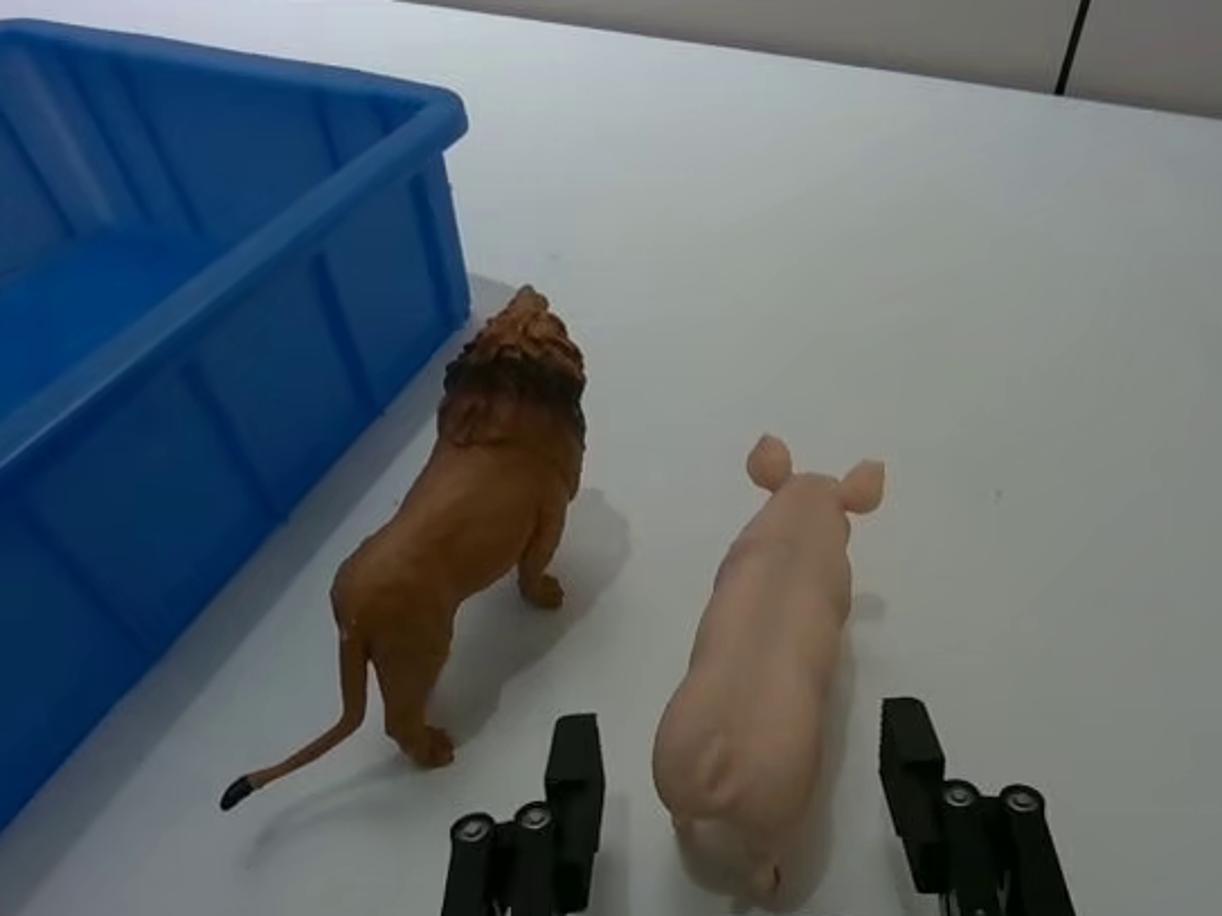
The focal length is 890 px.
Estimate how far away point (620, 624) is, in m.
0.23
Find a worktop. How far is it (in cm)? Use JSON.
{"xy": [1126, 374], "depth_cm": 29.5}
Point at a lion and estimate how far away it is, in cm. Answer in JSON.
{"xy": [471, 534], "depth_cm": 18.2}
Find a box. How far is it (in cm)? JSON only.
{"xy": [228, 307], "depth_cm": 19.7}
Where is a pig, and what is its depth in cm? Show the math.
Position in the image: (766, 647)
Endpoints: (692, 653), (832, 684)
Size in the image = √((832 - 692)² + (684 - 653)²) = 143 px
Real size ≈ 2.8 cm
Depth = focal length × real size / size in the image = 890 × 2.8 / 143 = 17.4 cm
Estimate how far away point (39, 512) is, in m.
0.17
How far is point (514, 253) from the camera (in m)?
0.34
